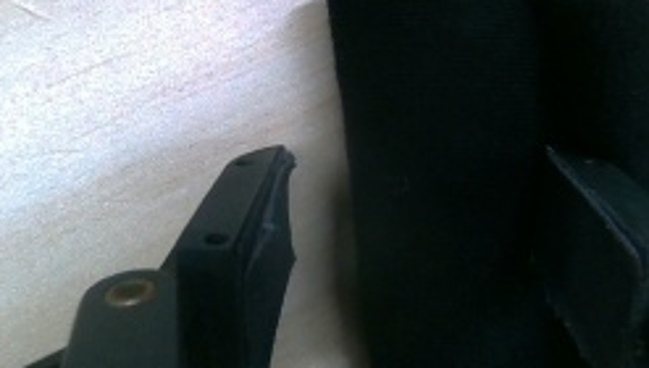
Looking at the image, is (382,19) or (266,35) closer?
(382,19)

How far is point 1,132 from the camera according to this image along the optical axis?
9.9 centimetres

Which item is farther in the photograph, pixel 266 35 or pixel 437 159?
pixel 266 35

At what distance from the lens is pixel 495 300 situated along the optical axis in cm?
9.2

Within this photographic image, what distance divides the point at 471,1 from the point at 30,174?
79mm

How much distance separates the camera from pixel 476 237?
0.303ft

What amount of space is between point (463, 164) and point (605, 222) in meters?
0.02

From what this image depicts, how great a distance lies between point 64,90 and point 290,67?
41 millimetres

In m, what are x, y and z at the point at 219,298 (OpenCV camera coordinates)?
(-0.013, 0.014, 0.071)

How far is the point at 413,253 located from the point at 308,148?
0.106 ft

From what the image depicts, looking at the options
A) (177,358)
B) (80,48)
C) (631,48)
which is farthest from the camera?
(80,48)

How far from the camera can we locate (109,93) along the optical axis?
0.10 m

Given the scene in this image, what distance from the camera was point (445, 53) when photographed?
0.284ft

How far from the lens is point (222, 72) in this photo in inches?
4.30

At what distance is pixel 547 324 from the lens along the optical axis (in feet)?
0.30

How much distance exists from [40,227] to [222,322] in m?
0.05

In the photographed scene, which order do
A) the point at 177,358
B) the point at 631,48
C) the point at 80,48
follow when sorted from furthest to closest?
the point at 80,48
the point at 631,48
the point at 177,358

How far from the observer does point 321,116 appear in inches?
4.52

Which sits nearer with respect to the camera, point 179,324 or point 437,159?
point 179,324

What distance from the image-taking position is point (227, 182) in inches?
3.38

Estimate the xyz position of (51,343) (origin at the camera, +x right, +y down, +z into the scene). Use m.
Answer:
(-0.046, 0.027, 0.101)

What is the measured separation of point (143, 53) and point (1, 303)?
0.05m

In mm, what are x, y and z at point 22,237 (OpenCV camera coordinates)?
(-51, 9, 100)
